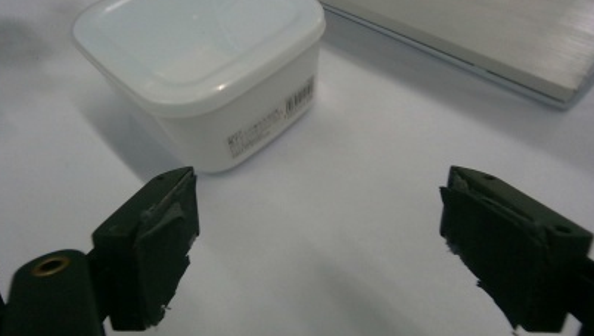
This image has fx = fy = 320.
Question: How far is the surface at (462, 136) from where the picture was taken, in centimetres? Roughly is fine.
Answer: The camera is 20 centimetres from the surface at (462, 136).

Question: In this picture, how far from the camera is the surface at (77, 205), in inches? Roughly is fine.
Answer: Looks like 7 inches.

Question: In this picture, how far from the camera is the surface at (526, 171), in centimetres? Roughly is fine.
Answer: That's 18 centimetres.

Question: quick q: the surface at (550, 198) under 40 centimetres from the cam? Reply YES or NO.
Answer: YES

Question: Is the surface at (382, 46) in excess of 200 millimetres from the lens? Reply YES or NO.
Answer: YES

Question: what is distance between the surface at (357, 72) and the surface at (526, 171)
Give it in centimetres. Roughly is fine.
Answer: That's roughly 13 centimetres.

